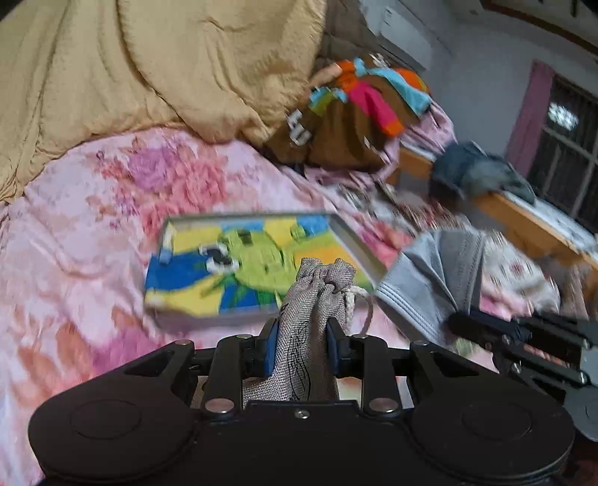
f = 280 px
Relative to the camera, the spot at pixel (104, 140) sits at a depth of 47.9 centimetres.
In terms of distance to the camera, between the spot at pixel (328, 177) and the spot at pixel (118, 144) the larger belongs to the spot at pixel (328, 177).
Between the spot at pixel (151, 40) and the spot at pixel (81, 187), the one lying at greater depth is the spot at pixel (151, 40).
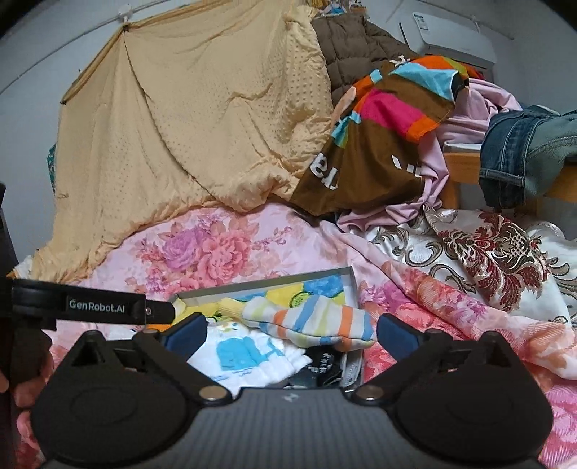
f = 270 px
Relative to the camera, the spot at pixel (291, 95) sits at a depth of 67.3 centimetres.
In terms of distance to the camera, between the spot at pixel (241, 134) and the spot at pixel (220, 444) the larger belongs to the spot at pixel (241, 134).
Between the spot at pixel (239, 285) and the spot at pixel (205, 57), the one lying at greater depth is the spot at pixel (205, 57).
